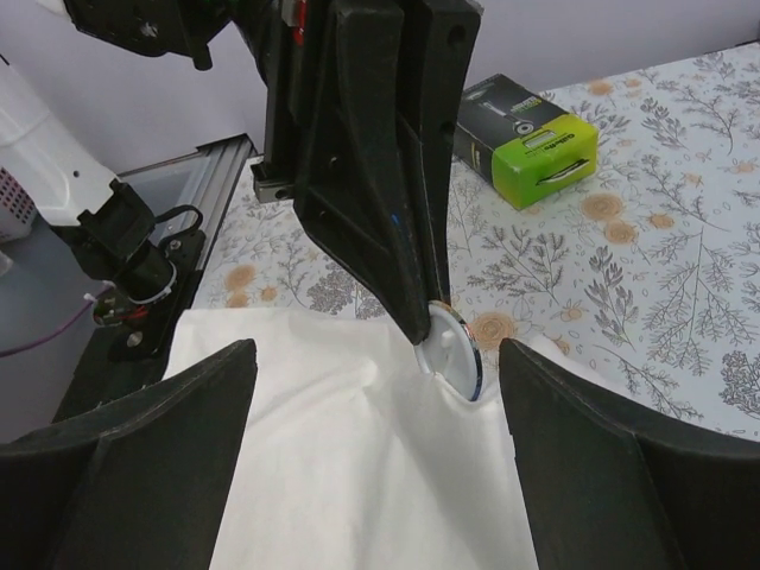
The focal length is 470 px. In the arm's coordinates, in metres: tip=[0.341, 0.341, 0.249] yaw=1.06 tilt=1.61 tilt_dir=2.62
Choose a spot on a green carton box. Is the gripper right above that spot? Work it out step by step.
Green carton box: pixel (526, 145)
Going straight down, the gripper lands at: (463, 538)
Gap right in the picture ~ 0.113 m
Gap up in the picture ~ 0.347 m
Picture right, in the arm's axes = (cos(yaw), sin(yaw)) = (cos(1.06), sin(1.06)) = (0.489, 0.872)
Picture up, in the arm's axes = (-sin(yaw), cos(yaw)) = (-0.872, 0.489)
Move = gap right * picture right + gap up * picture up = 0.113 * (0.489, 0.872) + 0.347 * (-0.872, 0.489) = (-0.247, 0.268) m
New position = tip + move = (0.341, 0.341) + (-0.247, 0.268) = (0.094, 0.609) m
Length of the move = sqrt((-0.247)**2 + 0.268**2) = 0.364 m
Lined up (within 0.02 m)? 0.364 >= 0.02, so no
